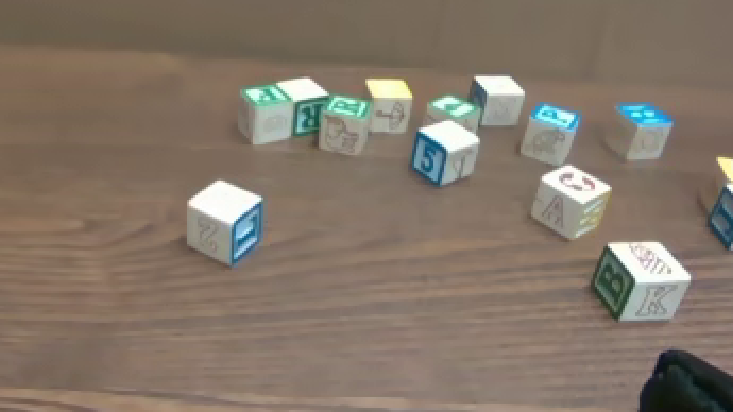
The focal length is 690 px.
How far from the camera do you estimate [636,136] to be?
522 millimetres

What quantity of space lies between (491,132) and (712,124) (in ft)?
0.65

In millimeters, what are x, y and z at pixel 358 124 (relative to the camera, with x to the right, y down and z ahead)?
(-7, -56, 474)

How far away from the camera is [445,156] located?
454mm

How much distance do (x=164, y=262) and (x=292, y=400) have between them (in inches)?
4.31

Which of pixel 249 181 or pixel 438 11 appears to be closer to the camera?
pixel 249 181

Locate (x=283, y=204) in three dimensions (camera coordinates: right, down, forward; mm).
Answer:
(-52, -1, 426)

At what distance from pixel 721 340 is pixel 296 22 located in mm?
398

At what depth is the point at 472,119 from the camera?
501 mm

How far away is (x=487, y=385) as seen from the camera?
33.2 cm

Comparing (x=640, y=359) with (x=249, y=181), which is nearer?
(x=640, y=359)

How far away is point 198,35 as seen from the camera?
59.8 cm

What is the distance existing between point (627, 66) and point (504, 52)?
0.383 feet

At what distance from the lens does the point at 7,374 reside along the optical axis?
0.948 ft

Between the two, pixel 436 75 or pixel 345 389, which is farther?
pixel 436 75

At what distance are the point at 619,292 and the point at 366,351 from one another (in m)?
0.14

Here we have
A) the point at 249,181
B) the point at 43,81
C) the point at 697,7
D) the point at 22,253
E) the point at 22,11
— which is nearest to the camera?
the point at 22,253

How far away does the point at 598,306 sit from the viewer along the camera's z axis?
39.0 centimetres

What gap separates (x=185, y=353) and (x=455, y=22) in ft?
1.35

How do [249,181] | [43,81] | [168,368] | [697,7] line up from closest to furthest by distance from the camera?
1. [168,368]
2. [249,181]
3. [43,81]
4. [697,7]

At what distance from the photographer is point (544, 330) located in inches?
14.49

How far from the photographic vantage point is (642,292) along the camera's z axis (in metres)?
0.37

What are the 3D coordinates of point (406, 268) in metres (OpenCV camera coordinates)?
(0.021, 0.034, 0.393)
